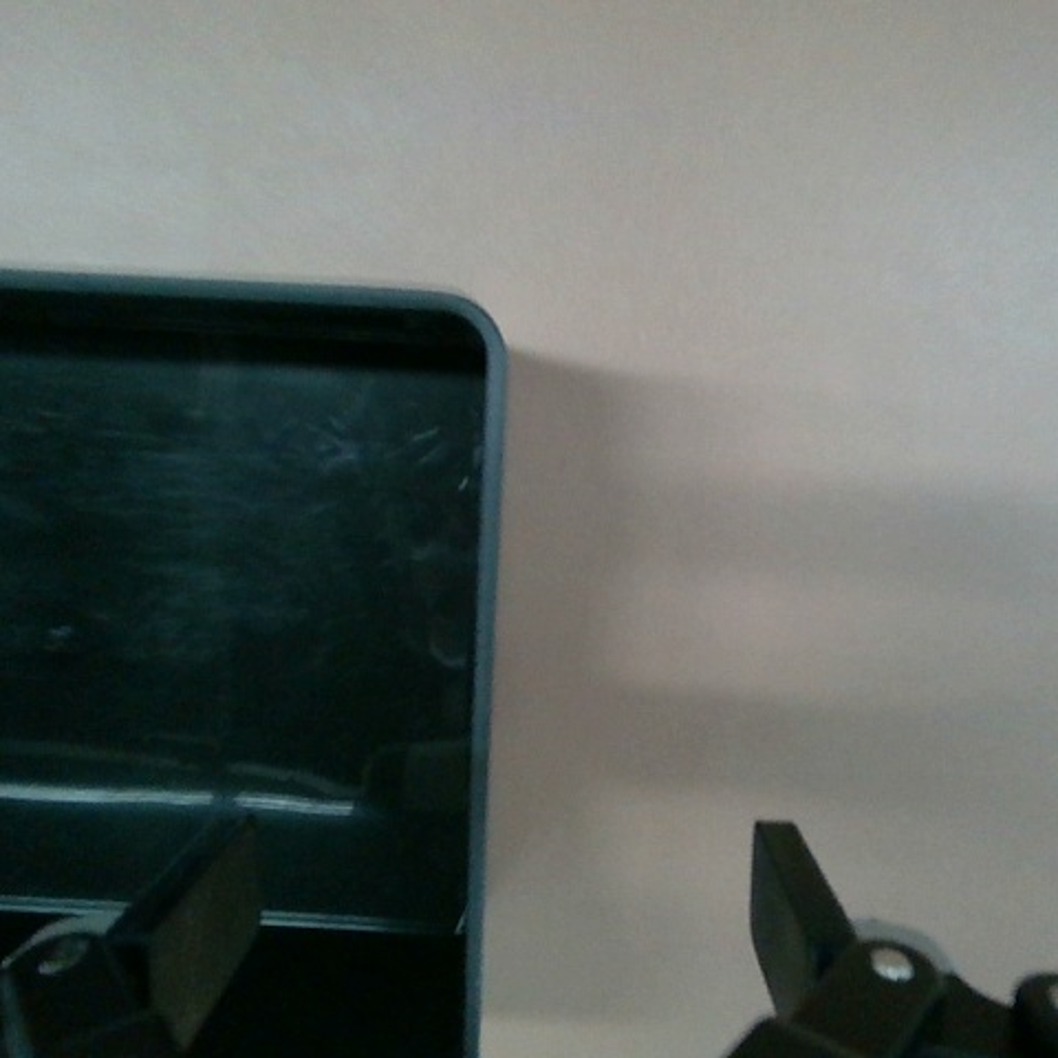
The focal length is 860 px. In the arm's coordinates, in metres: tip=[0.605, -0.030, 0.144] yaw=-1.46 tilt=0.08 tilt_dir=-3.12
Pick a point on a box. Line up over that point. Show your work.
Box: pixel (179, 519)
Where the gripper would land: (538, 620)
Offset right in the image ≈ -0.126 m
Offset up in the image ≈ 0.038 m
Image right, in the arm's axes = (cos(yaw), sin(yaw)) = (cos(-1.46), sin(-1.46)) = (0.111, -0.994)
Image up, in the arm's axes = (-sin(yaw), cos(yaw)) = (0.994, 0.111)
Move = offset right · image right + offset up · image up = -0.126 · (0.111, -0.994) + 0.038 · (0.994, 0.111) = (0.024, 0.129) m
Goal = tip + move = (0.605, -0.030) + (0.024, 0.129) = (0.629, 0.099) m
Length of the move = √(0.024² + 0.129²) = 0.131 m
Lined up already (within 0.02 m)? 0.131 ≥ 0.02, so no
